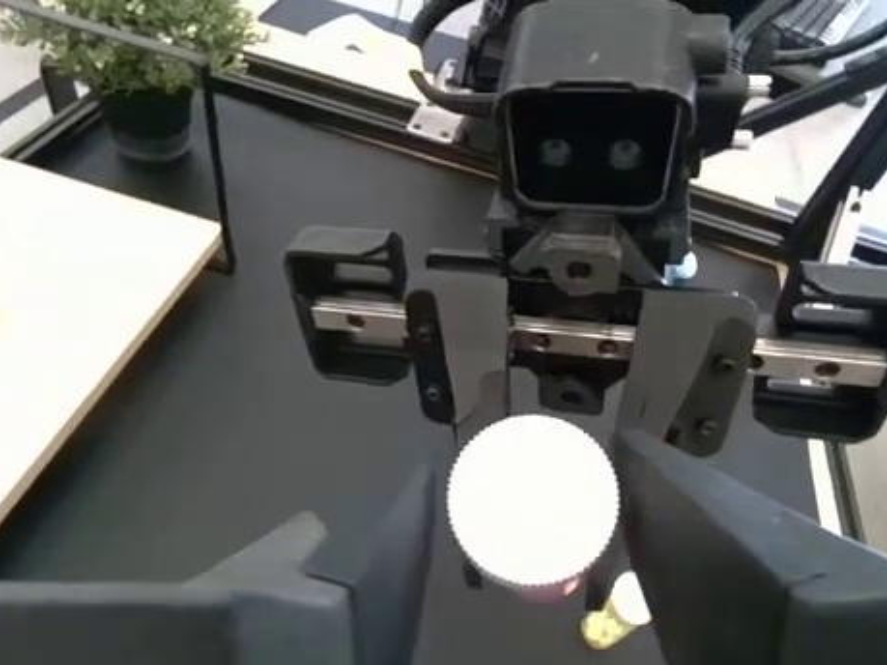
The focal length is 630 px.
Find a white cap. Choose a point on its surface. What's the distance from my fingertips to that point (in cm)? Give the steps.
Where the fingertips would meet: at (523, 463), depth ≈ 11.0 cm
White cap: at (536, 501), depth ≈ 9.3 cm
Ahead = object depth − fingertip depth = 9.3 − 11.0 = -1.7 cm
Right of the fingertips ≈ 0.1 cm
Down from the fingertips ≈ 0.3 cm
Straight-line distance = √(ahead² + right² + down²) = √((-1.7)² + 0.1² + 0.3²) = 1.7 cm
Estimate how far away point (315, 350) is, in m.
0.217
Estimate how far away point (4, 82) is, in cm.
201.7
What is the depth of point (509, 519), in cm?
9.3
